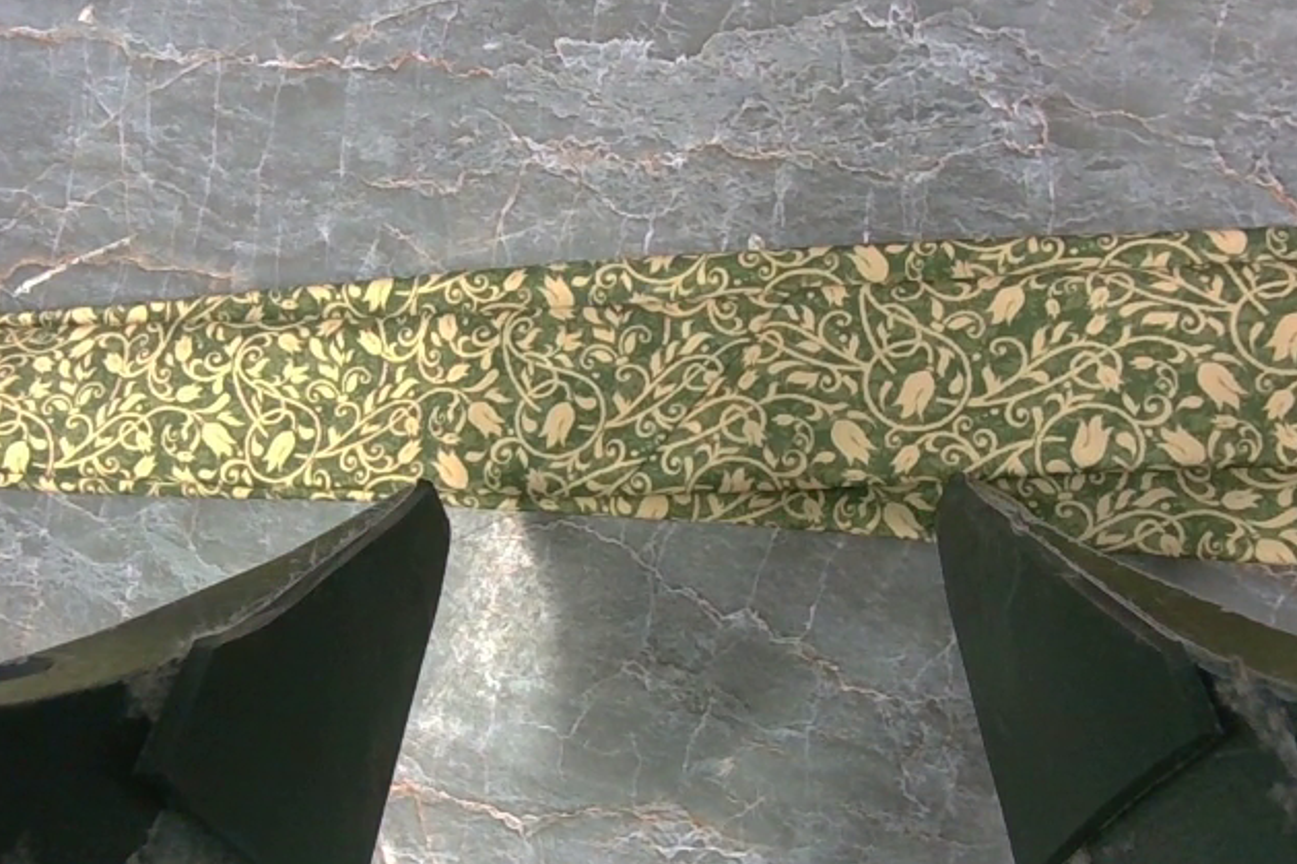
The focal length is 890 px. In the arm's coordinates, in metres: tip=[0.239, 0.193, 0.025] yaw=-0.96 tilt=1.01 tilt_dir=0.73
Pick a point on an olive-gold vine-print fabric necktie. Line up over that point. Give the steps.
Olive-gold vine-print fabric necktie: at (1265, 394)
Going straight down, the gripper lands at: (696, 503)
Gap right in the image ≈ 0.091 m
Gap up in the image ≈ 0.017 m
Image right, in the arm's axes = (cos(yaw), sin(yaw)) = (cos(-0.96), sin(-0.96)) = (0.574, -0.819)
Image up, in the arm's axes = (-sin(yaw), cos(yaw)) = (0.819, 0.574)
Move = gap right * image right + gap up * image up = 0.091 * (0.574, -0.819) + 0.017 * (0.819, 0.574) = (0.066, -0.065) m
Target = tip + move = (0.239, 0.193) + (0.066, -0.065) = (0.305, 0.128) m
Distance to move = sqrt(0.066^2 + (-0.065)^2) = 0.093 m
Lined up to begin with (within 0.02 m)? 0.093 >= 0.02, so no
